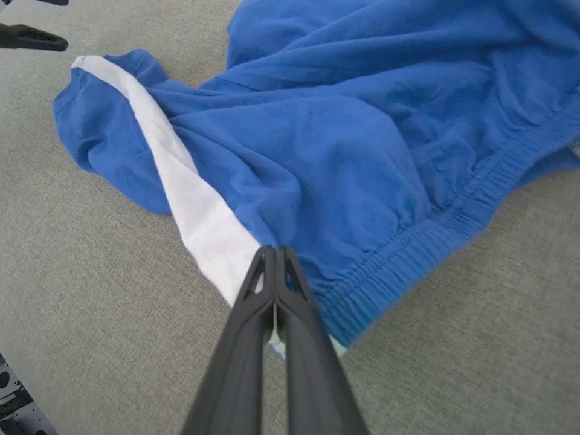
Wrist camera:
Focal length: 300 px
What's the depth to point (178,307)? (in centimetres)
About 17.9cm.
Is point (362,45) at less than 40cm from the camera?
Yes.
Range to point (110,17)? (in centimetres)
About 31.1cm.
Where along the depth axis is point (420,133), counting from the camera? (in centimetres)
About 16.0cm.
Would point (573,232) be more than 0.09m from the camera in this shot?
Yes.
